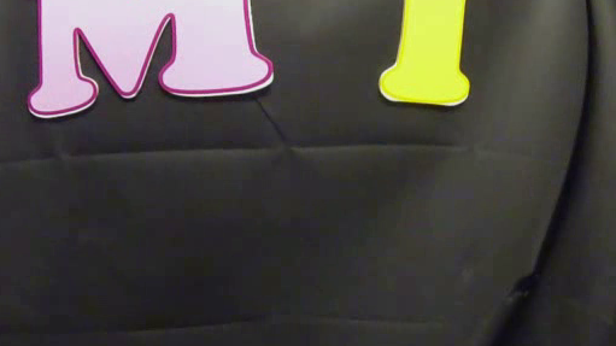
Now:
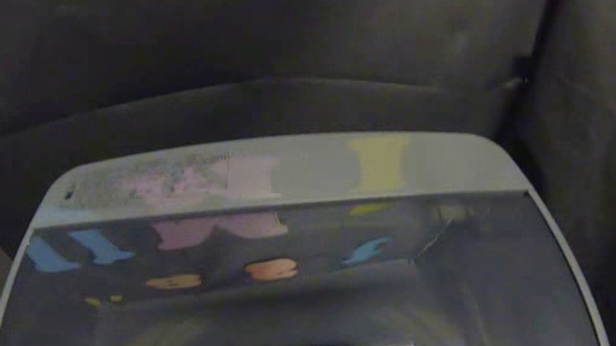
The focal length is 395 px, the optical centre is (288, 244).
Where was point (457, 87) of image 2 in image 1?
[460, 312]
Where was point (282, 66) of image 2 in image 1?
[296, 310]
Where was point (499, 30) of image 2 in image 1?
[505, 253]
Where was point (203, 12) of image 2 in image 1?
[222, 259]
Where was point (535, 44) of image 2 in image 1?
[539, 260]
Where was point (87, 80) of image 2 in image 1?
[107, 306]
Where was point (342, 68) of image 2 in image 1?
[353, 309]
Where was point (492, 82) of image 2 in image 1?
[495, 305]
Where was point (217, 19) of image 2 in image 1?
[236, 267]
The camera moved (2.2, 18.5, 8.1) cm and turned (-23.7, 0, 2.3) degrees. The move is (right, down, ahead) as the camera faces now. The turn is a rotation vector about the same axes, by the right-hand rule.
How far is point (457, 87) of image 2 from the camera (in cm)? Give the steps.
Match in image 1: (460, 312)
Lens distortion: too large to triangulate
Depth by eye: about 67.0 cm
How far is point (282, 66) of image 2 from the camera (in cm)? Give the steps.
Match in image 1: (296, 310)
Lens distortion: too large to triangulate
Depth by eye: about 59.5 cm
